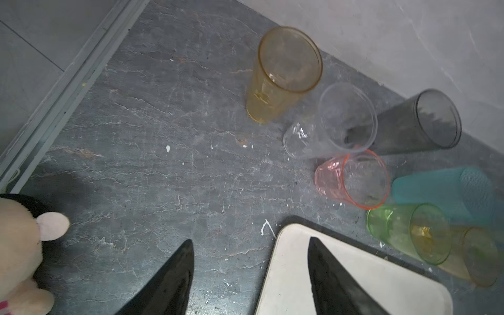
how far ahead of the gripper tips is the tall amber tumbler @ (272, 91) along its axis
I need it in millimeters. 164 mm
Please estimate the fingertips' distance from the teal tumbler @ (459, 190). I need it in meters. 0.355 m
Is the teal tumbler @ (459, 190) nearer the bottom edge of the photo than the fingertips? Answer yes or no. no
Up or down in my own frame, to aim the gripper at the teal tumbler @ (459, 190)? down
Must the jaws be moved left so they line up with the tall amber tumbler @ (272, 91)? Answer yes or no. no
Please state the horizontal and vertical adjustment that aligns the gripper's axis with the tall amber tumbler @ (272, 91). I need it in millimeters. right by 25 mm / up by 51 mm
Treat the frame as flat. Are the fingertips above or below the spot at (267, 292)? above
